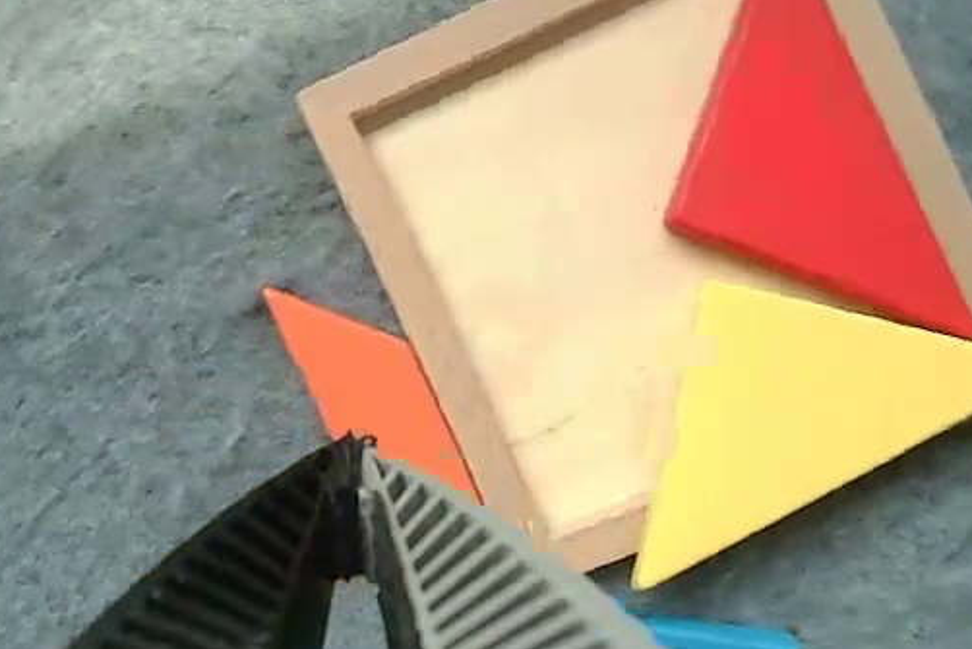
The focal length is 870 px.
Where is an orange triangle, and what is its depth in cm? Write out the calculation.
Position in the image: (361, 378)
Endpoints: (317, 413), (418, 364)
Size in pixels = sqrt((418 - 317)**2 + (413 - 364)**2) = 112 px
Actual size ~ 2.5 cm
Depth = focal length * actual size / size in pixels = 870 * 2.5 / 112 = 19.4 cm
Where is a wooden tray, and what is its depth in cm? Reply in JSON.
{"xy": [564, 4], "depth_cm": 18.4}
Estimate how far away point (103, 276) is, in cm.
20.3
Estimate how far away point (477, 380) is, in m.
0.191
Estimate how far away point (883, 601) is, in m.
0.192
